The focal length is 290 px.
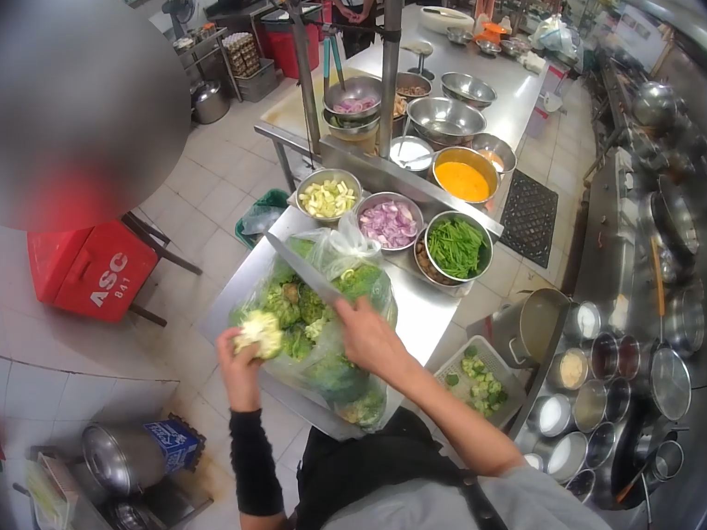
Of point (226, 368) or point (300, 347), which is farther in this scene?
point (300, 347)

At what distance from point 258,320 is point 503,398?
1.101m

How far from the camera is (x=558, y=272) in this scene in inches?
67.67

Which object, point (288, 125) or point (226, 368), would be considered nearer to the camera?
point (226, 368)

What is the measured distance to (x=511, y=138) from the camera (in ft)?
3.295

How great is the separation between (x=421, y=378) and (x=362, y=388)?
159 millimetres

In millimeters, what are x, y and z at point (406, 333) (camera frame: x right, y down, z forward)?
(133, 171, 690)

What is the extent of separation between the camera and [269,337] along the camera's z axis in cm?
45.2

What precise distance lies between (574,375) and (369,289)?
0.675 metres

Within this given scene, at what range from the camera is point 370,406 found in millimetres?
526

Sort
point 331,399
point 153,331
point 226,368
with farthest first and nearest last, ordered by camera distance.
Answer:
point 153,331 > point 331,399 > point 226,368

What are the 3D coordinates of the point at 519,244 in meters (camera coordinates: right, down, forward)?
(1.165, -0.151, 1.766)

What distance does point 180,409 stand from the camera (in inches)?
56.52

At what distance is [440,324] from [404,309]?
102 mm

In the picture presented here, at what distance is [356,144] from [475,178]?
1.229 feet

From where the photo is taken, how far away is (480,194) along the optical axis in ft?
2.487

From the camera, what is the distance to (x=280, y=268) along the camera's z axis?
0.608 metres

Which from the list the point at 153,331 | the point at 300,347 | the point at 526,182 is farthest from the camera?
the point at 526,182

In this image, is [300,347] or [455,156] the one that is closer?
[300,347]

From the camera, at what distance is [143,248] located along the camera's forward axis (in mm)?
1136

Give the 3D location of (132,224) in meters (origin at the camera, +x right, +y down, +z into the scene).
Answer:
(-1.120, -0.211, 1.118)

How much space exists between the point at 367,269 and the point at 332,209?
28.8 centimetres

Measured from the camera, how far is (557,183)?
200.8 centimetres
